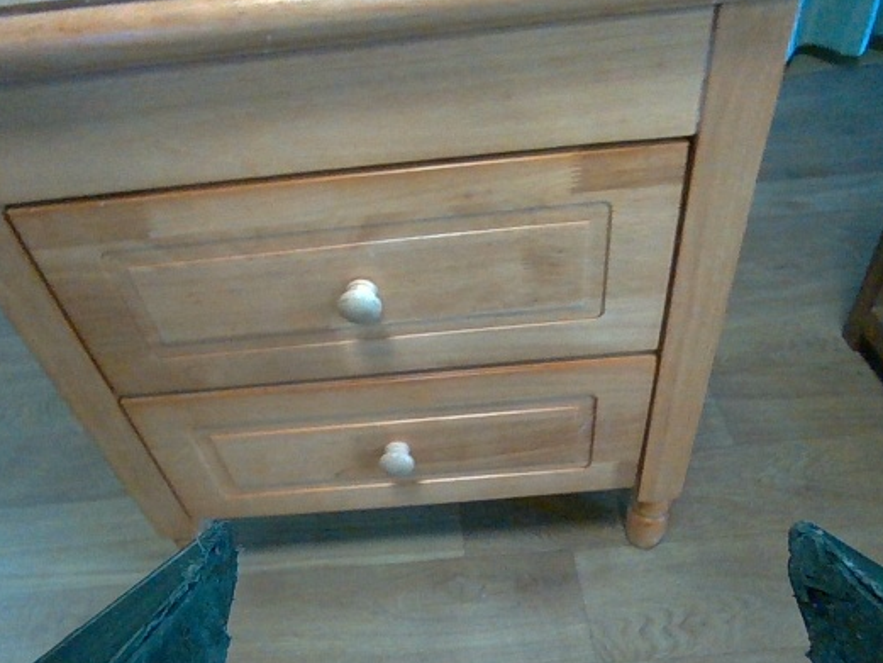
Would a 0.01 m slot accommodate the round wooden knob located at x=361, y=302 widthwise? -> nope
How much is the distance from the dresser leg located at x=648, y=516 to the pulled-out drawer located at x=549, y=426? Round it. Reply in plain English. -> Measured in 3D, the distance from the dresser leg located at x=648, y=516 to the pulled-out drawer located at x=549, y=426 is 0.16 m.
